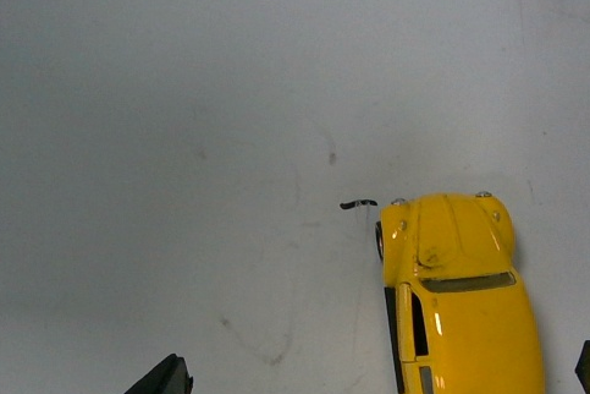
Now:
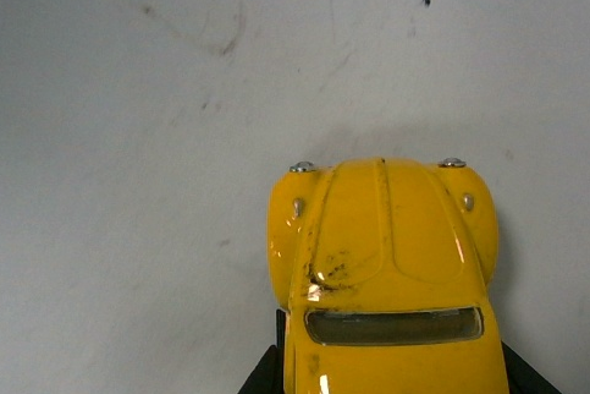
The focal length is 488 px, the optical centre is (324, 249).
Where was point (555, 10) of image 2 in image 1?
hidden
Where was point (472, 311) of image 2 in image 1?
moved
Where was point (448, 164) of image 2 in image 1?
moved
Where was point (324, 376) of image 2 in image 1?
moved
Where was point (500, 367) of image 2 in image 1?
on the gripper
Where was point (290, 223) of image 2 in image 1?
moved
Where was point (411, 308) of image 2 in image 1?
moved
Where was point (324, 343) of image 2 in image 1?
moved
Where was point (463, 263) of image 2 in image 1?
moved
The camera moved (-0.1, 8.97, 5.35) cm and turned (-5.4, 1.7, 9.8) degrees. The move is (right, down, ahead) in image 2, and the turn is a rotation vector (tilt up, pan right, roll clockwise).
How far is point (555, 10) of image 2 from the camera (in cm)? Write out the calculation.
Match in image 1: hidden, so can't triangulate
Estimated depth ≈ 13.6 cm
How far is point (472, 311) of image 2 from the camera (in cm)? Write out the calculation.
Match in image 1: it moved, so can't triangulate
Estimated depth ≈ 8.5 cm
